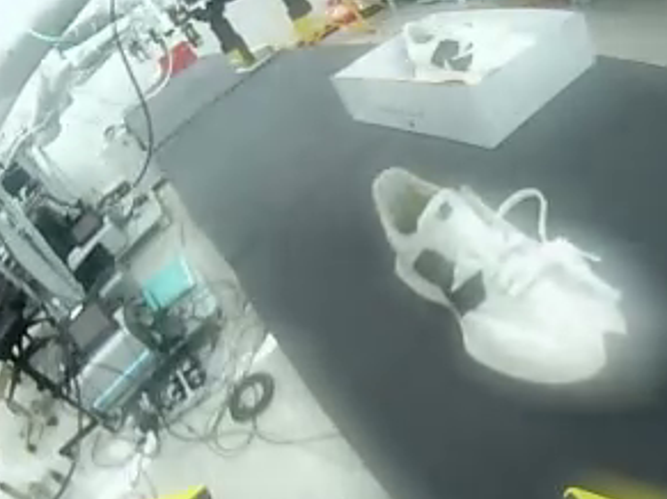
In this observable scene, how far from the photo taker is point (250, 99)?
4.978 feet

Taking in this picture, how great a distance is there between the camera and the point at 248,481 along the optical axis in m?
1.40

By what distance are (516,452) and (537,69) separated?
1.788 feet

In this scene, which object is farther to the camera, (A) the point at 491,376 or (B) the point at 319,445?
(B) the point at 319,445

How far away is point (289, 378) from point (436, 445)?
4.369ft

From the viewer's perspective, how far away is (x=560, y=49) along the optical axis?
643 millimetres

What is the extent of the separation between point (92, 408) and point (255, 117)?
4.780 feet

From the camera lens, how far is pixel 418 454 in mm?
377

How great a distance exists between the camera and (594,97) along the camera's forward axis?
2.024ft

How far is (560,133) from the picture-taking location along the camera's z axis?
0.59m

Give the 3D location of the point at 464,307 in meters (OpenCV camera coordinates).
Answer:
(0.113, 0.050, 0.410)

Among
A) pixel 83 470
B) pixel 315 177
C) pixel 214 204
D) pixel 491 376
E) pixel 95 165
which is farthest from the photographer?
pixel 95 165

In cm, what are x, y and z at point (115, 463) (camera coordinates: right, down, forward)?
(-98.2, 88.6, 181.5)

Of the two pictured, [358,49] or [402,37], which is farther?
[358,49]

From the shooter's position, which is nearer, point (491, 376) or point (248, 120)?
point (491, 376)

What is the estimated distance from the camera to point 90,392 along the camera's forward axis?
185.9cm

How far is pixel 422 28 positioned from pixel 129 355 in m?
1.70

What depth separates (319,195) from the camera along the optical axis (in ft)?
2.57

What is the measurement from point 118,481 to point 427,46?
1.93 meters

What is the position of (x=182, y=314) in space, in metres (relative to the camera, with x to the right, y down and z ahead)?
(-0.705, 0.284, 2.156)

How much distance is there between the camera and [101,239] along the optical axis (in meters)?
3.13

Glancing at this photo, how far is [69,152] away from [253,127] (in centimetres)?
343.4

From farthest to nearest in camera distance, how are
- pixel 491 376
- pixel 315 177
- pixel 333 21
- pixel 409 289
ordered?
1. pixel 333 21
2. pixel 315 177
3. pixel 409 289
4. pixel 491 376
